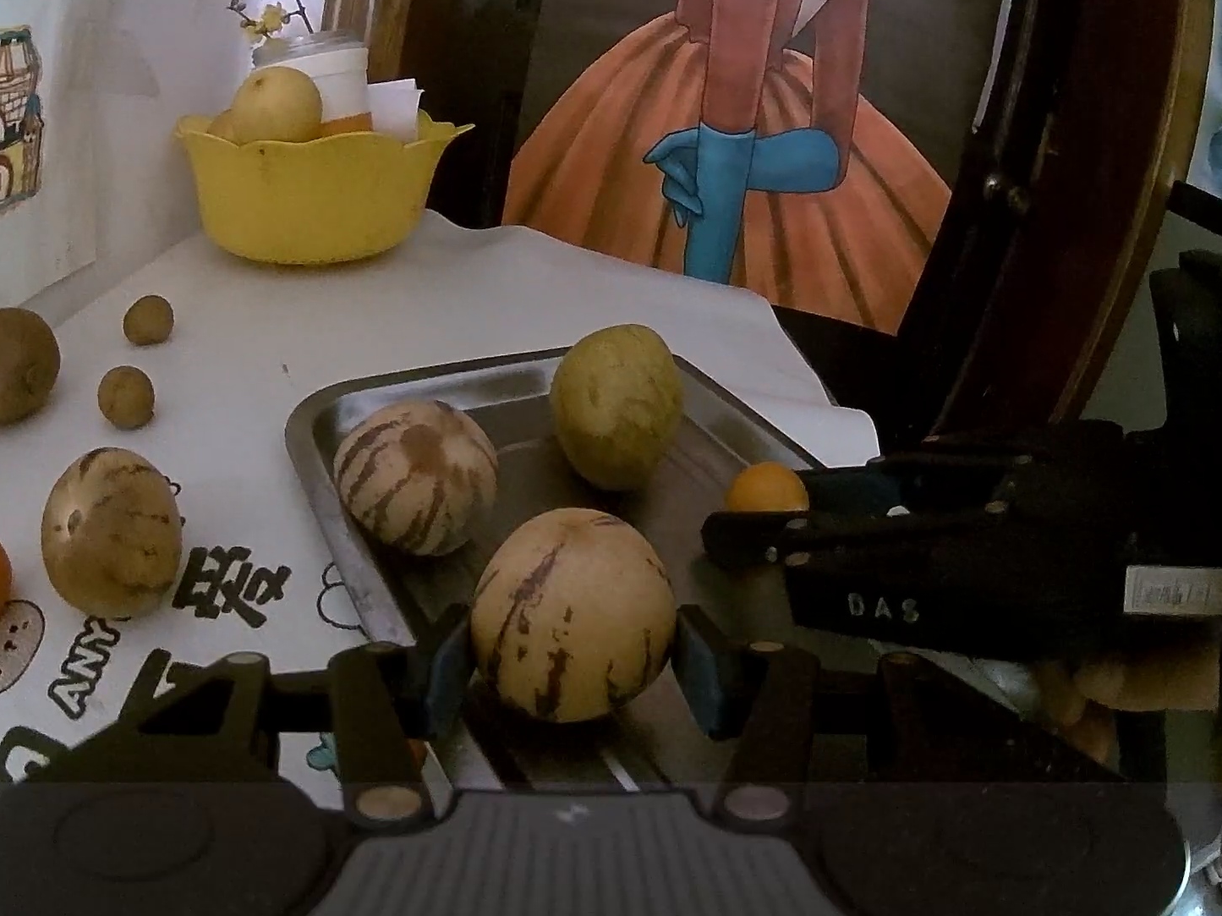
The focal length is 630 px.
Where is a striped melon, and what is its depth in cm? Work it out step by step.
Location: (574, 601)
Edges: (483, 674), (658, 557)
Apparent size = √((658 − 483)² + (674 − 557)²) = 211 px
True size ≈ 4.7 cm
Distance = focal length × true size ÷ apparent size = 630 × 4.7 ÷ 211 = 14.0 cm
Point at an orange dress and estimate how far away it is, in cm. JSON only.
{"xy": [846, 250], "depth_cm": 76.2}
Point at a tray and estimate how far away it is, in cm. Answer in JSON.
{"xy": [649, 743], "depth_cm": 16.0}
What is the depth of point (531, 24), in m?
0.588
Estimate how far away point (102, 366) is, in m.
0.253
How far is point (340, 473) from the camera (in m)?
0.189
